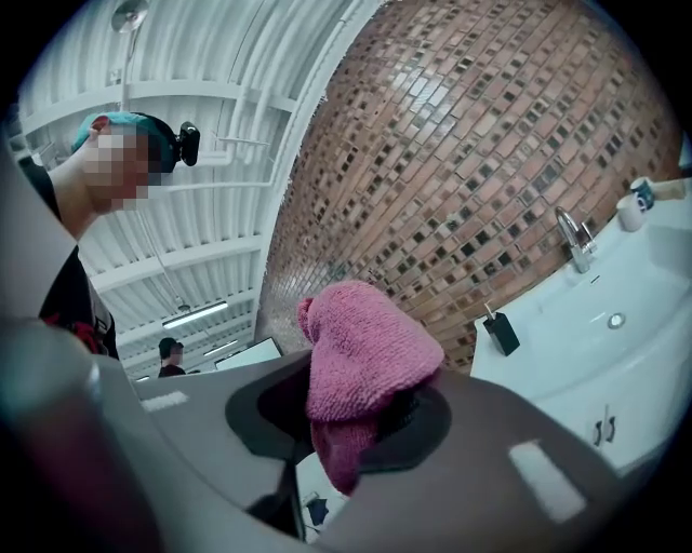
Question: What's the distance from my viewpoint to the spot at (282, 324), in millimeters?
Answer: roughly 2468 millimeters

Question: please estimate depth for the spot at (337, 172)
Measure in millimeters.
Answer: roughly 988 millimeters

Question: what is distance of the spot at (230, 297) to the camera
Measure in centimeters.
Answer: roughly 323.0 centimeters

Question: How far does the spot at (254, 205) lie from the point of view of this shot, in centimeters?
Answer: roughly 193.6 centimeters

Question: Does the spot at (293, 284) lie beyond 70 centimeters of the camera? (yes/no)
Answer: yes

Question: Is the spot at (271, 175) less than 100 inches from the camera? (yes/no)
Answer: yes

